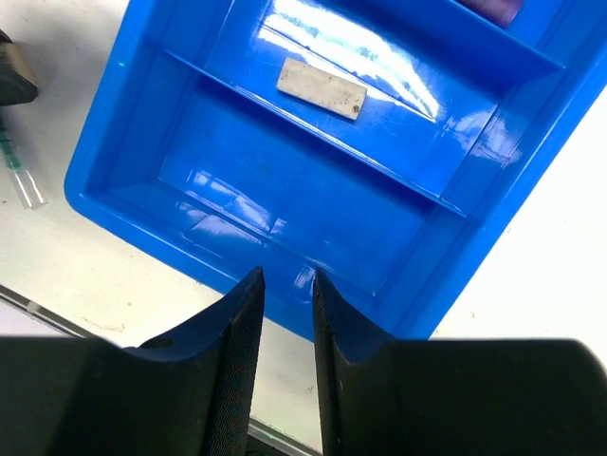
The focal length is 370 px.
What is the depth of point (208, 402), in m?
0.07
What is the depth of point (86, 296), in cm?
29.2
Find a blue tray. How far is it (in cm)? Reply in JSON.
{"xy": [222, 175], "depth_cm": 25.6}
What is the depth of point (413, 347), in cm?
3.3
